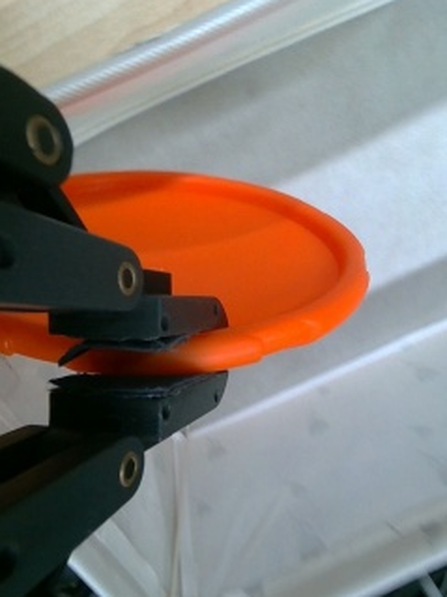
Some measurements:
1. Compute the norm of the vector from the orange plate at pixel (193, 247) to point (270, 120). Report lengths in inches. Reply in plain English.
distance from the orange plate at pixel (193, 247) to point (270, 120) is roughly 6.3 in
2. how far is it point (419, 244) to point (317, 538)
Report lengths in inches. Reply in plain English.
Measured point to point, point (419, 244) and point (317, 538) are 9.8 in apart.
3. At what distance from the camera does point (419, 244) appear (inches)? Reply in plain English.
From the viewpoint of this photo, point (419, 244) is 13.9 in away.
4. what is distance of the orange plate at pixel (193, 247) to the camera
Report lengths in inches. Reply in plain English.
The depth of the orange plate at pixel (193, 247) is 7.8 in.
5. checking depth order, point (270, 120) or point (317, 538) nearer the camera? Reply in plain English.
In the depth comparison of point (270, 120) and point (317, 538), the closer one is point (317, 538).
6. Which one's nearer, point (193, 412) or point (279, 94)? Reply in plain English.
Comparing how far point (193, 412) and point (279, 94) are from the camera, the nearer is point (193, 412).
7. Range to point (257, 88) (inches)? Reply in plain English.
Point (257, 88) lies at roughly 11.8 in from the camera.
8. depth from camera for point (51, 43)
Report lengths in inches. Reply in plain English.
The distance from the camera to point (51, 43) is 10.7 in.
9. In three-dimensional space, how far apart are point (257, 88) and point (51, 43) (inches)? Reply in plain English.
From point (257, 88) to point (51, 43) it is 5.5 in.
